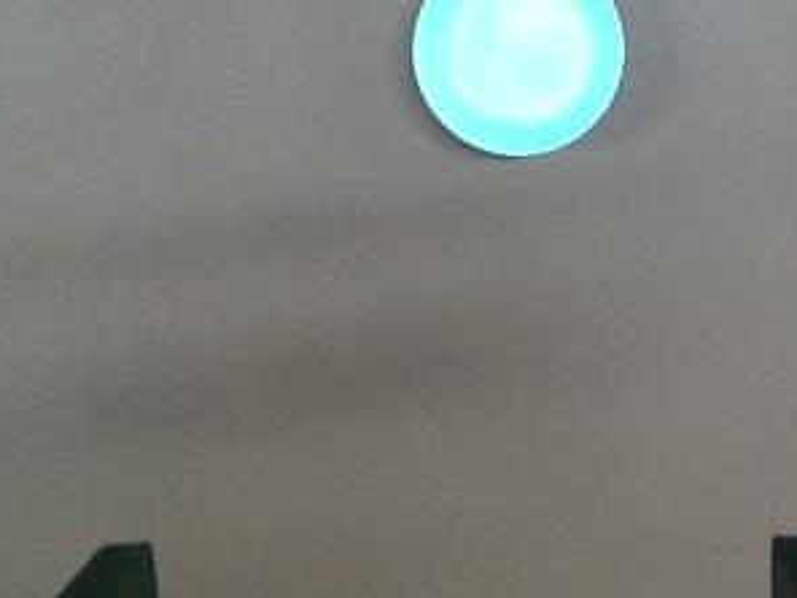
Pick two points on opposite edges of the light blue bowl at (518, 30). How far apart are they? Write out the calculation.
Actual size ≈ 12.2 cm
Edges: (413, 49), (623, 49)
Size in the image = 623 - 413 = 210 px
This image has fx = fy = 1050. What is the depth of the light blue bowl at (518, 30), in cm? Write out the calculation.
Depth = focal length · actual size / size in the image = 1050 · 12.2 / 210 = 61.0 cm
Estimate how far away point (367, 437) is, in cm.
67.2
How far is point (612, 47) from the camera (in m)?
0.610
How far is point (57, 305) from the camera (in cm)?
66.3
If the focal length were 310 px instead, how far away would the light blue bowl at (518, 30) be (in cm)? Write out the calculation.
Depth = focal length · actual size / size in the image = 310 · 12.2 / 210 = 18.0 cm
